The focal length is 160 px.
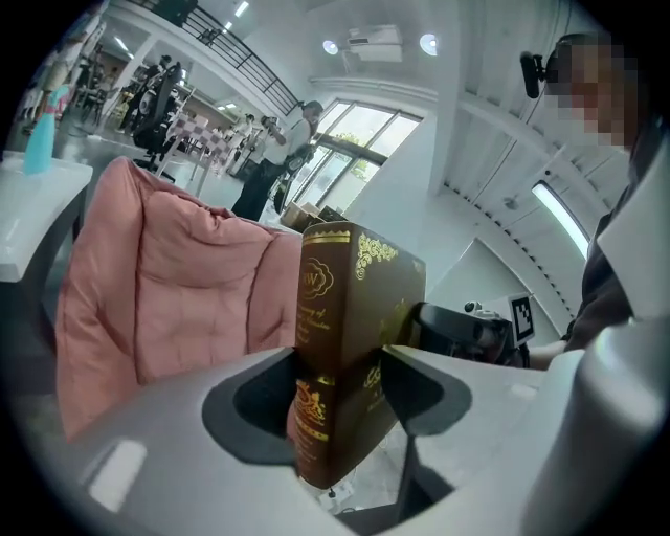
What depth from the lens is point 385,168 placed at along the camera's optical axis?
2.999 metres

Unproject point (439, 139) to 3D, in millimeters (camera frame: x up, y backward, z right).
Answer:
(1581, -1392, 1240)

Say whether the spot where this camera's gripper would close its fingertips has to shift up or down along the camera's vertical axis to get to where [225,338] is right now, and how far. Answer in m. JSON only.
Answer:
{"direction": "down", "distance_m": 0.168}

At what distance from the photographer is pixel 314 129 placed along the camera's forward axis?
1.288 m

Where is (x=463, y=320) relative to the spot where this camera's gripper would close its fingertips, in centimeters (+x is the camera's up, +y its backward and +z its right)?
(0.0, -2.2, 12.1)

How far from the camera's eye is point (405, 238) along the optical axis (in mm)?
2789

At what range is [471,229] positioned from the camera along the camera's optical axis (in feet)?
7.461

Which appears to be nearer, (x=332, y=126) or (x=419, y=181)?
(x=419, y=181)

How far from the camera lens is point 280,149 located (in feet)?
4.189

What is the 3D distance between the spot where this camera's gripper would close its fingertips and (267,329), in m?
0.469

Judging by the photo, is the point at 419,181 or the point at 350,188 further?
the point at 350,188

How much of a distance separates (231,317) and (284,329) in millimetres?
174

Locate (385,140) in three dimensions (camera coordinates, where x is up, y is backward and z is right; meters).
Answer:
(3.254, -3.242, 1.218)

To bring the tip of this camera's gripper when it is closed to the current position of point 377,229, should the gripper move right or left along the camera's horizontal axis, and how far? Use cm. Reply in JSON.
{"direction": "right", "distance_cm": 77.9}

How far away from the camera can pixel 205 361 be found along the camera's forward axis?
0.345 metres

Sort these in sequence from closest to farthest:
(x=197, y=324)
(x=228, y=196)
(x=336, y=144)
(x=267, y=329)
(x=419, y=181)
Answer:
(x=197, y=324) < (x=267, y=329) < (x=228, y=196) < (x=419, y=181) < (x=336, y=144)

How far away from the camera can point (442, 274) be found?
2.491 m

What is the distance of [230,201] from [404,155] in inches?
138.26

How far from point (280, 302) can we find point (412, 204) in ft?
10.176

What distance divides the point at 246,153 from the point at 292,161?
4.234m

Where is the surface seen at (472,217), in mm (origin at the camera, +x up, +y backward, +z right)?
(933, -2249, 2442)

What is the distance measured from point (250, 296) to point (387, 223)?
2931 mm

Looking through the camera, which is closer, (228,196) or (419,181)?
(228,196)

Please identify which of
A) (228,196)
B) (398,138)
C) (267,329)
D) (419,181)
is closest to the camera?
(267,329)

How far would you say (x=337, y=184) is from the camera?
3.755 meters

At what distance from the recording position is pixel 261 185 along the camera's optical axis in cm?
140.9

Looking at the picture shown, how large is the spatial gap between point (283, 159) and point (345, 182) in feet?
8.776
